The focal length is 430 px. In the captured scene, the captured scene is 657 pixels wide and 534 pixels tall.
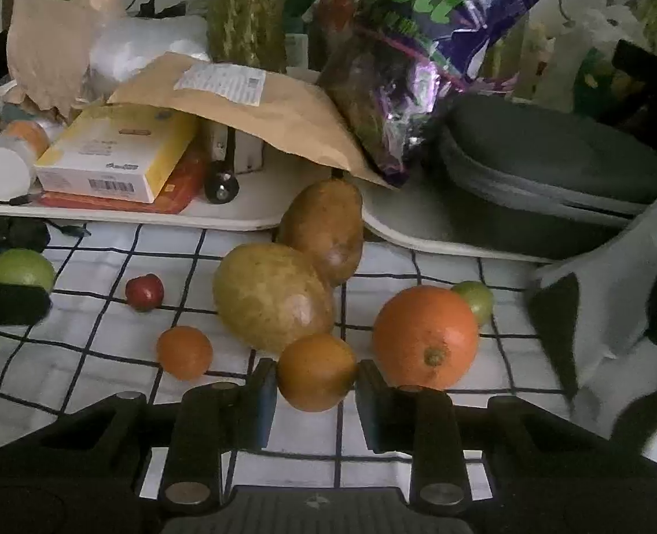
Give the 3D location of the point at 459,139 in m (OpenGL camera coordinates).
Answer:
(0.084, 0.081, -0.260)

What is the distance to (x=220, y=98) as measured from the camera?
0.251 metres

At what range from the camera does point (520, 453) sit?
0.212 feet

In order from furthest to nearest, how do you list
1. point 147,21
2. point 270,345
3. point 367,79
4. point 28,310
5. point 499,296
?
point 147,21 > point 367,79 > point 499,296 > point 270,345 > point 28,310

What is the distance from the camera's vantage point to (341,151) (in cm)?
28.2

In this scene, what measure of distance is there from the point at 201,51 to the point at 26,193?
0.192 meters

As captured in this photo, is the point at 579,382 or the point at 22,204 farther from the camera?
the point at 22,204

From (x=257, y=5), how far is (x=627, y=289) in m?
0.349

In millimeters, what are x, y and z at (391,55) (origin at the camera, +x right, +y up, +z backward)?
(44, 146, -272)

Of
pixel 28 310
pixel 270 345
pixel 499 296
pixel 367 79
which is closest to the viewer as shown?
pixel 28 310

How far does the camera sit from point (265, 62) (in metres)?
0.353

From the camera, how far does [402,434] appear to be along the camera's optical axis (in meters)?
0.096

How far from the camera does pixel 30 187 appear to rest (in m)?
0.275

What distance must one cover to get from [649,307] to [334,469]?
18.1cm

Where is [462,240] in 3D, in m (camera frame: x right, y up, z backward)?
(0.086, 0.017, -0.268)

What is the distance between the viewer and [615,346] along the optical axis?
19.5 cm

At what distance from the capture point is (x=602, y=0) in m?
0.629

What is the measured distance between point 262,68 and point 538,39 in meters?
0.384

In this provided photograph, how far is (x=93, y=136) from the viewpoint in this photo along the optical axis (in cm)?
29.6

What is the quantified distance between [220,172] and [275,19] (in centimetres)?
15.7

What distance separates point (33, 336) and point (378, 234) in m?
0.221

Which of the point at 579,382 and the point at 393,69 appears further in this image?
the point at 393,69

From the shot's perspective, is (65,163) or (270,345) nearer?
(270,345)
